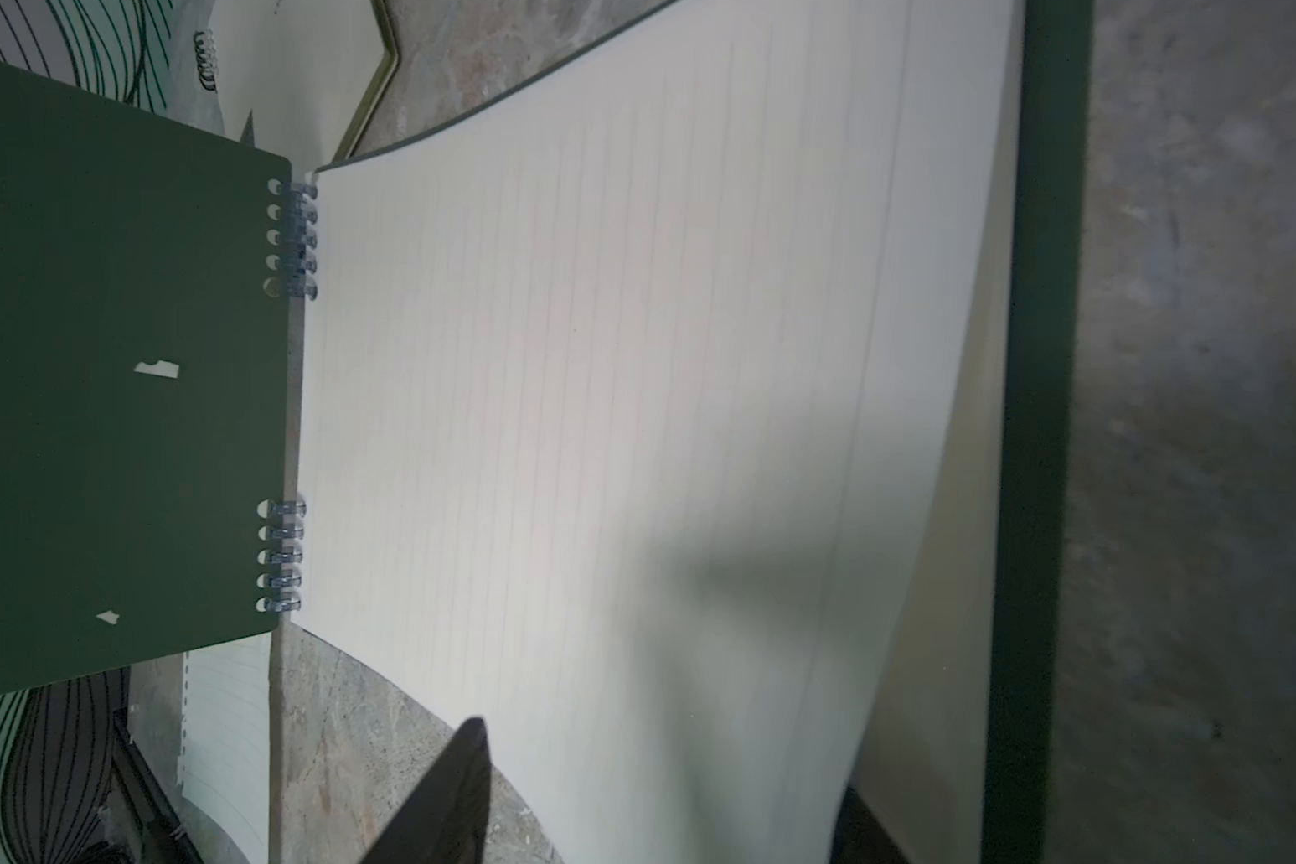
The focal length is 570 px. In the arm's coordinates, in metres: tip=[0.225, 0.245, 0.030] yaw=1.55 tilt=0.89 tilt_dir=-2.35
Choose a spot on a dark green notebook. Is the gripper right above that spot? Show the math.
Dark green notebook: pixel (35, 543)
Spot straight below the gripper: (708, 711)
Gap right in the image ~ -0.219 m
Gap up in the image ~ 0.022 m
Image right, in the arm's axes = (cos(yaw), sin(yaw)) = (cos(1.55), sin(1.55)) = (0.021, 1.000)
Image up, in the arm's axes = (-sin(yaw), cos(yaw)) = (-1.000, 0.021)
Move = gap right * image right + gap up * image up = -0.219 * (0.021, 1.000) + 0.022 * (-1.000, 0.021) = (-0.027, -0.219) m
Target = tip + move = (0.225, 0.245) + (-0.027, -0.219) = (0.198, 0.026) m
Distance to move = sqrt((-0.027)**2 + (-0.219)**2) = 0.221 m
Lined up (within 0.02 m)? 0.221 >= 0.02, so no
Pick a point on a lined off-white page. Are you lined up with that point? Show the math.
Lined off-white page: pixel (638, 316)
Spot straight below the gripper: (708, 711)
Gap right in the image ~ -0.013 m
Gap up in the image ~ 0.078 m
Image right, in the arm's axes = (cos(yaw), sin(yaw)) = (cos(1.55), sin(1.55)) = (0.021, 1.000)
Image up, in the arm's axes = (-sin(yaw), cos(yaw)) = (-1.000, 0.021)
Move = gap right * image right + gap up * image up = -0.013 * (0.021, 1.000) + 0.078 * (-1.000, 0.021) = (-0.078, -0.011) m
Target = tip + move = (0.225, 0.245) + (-0.078, -0.011) = (0.147, 0.234) m
Distance to move = sqrt((-0.078)**2 + (-0.011)**2) = 0.079 m
Lined up (within 0.02 m)? 0.079 >= 0.02, so no
